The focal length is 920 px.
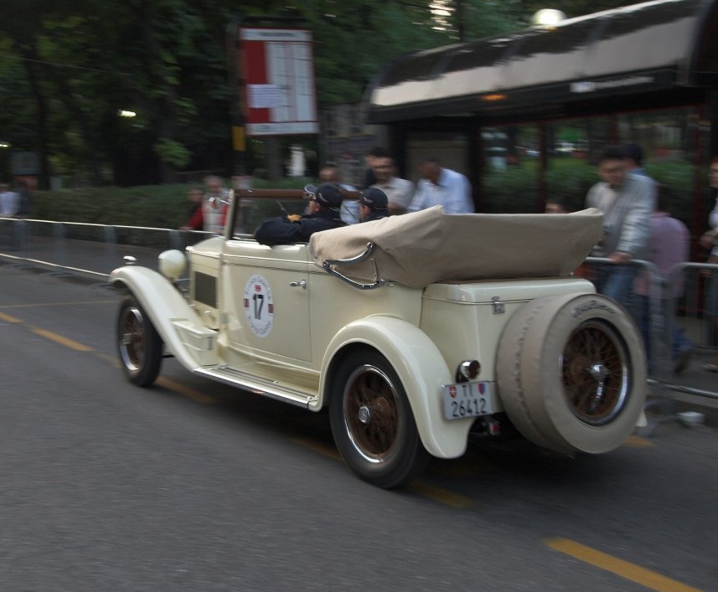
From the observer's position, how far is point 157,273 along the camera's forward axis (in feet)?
24.3

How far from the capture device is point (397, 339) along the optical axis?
4.59 m

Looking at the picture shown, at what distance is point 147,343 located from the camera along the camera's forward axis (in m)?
6.99

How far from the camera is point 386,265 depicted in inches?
188

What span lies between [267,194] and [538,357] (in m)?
2.81

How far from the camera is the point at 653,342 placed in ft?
20.8

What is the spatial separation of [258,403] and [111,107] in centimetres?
1953

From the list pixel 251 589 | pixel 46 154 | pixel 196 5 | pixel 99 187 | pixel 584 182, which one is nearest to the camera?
pixel 251 589

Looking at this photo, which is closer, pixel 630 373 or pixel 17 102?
pixel 630 373

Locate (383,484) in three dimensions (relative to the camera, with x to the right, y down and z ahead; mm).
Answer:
(124, 959, 4715)

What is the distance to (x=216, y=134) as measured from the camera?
68.2ft

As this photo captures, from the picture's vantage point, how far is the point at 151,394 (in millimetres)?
6956

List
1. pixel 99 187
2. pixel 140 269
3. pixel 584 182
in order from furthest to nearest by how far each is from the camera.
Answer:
pixel 99 187 → pixel 584 182 → pixel 140 269

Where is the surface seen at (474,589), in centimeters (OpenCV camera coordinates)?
(44, 112, 352)

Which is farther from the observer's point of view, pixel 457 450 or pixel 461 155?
pixel 461 155

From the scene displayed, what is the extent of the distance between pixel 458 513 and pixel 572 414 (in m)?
0.75

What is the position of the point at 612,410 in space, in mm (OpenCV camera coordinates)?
(1327, 600, 4821)

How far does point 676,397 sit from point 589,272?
1.09 metres

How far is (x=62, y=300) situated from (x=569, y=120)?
7.25m

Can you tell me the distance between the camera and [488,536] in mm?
4114

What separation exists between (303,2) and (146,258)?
721 centimetres

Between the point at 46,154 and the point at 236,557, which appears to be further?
the point at 46,154

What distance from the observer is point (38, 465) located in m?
5.09
